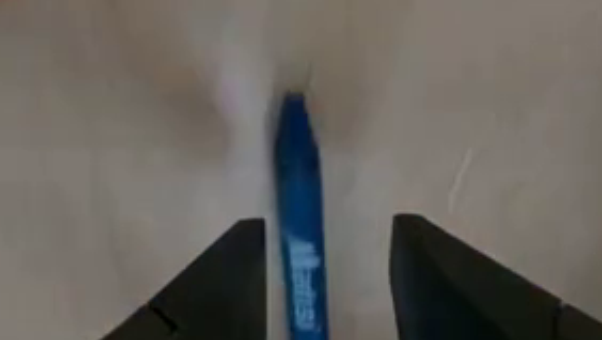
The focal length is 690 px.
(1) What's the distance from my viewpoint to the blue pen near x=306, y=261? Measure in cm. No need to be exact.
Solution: 13 cm.
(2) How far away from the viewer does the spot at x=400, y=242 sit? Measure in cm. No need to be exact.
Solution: 10 cm.
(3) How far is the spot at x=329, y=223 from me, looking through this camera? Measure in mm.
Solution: 136 mm.
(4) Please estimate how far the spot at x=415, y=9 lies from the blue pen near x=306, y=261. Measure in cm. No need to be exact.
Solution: 5 cm.
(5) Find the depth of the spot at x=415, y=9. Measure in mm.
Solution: 114 mm.
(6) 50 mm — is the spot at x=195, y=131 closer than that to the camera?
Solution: No.
